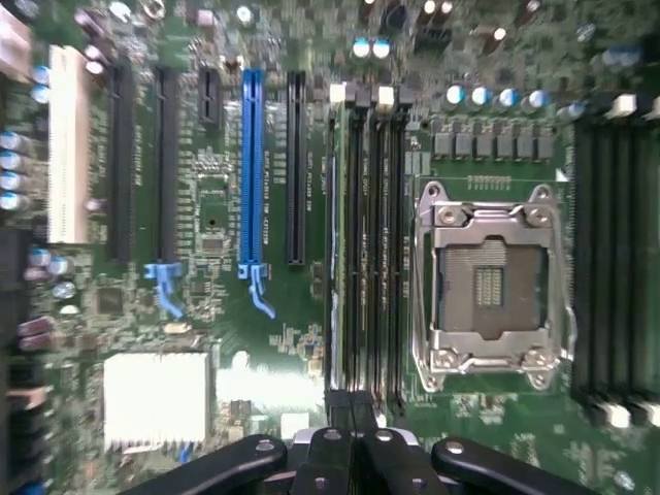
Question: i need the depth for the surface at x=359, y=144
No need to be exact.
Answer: 20 cm

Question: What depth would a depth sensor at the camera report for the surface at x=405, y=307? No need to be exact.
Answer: 20 cm

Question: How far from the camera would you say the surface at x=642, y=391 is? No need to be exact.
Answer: 20 cm

